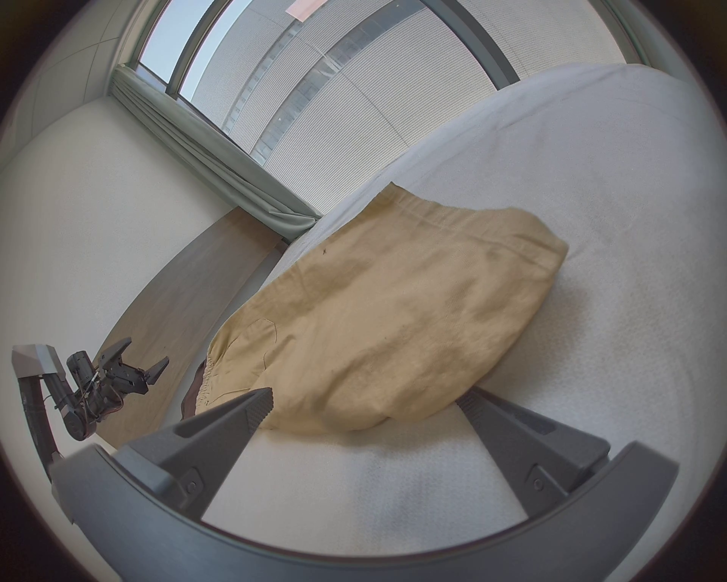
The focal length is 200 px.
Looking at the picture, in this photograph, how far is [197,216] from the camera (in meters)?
0.93

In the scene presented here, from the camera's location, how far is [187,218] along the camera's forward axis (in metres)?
0.89

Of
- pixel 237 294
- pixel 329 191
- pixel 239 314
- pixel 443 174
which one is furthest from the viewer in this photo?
pixel 329 191

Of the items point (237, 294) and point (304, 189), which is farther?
point (304, 189)

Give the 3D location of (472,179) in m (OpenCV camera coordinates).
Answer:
(0.126, -0.128, 0.186)

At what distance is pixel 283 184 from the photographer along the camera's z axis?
1060 mm

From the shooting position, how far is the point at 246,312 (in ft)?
1.01

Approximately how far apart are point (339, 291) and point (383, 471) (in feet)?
0.60

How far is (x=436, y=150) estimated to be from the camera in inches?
15.18

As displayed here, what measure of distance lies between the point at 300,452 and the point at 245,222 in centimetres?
137.7

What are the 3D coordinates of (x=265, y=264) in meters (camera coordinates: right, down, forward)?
(-0.616, -0.170, 1.163)

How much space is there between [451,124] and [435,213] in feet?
2.23

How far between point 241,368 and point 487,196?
1.203 ft

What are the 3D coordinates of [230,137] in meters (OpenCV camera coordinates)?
(-0.851, -0.996, 0.912)

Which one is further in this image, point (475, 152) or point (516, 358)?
point (475, 152)

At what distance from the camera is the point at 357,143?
0.90 metres

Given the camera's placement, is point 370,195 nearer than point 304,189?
Yes

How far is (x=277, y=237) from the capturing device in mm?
1289

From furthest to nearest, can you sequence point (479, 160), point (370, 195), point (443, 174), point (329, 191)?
point (329, 191) > point (370, 195) > point (443, 174) > point (479, 160)

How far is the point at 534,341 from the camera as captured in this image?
0.205ft

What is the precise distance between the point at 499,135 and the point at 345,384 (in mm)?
381

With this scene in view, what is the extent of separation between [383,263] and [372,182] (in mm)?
658

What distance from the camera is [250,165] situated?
0.94 meters
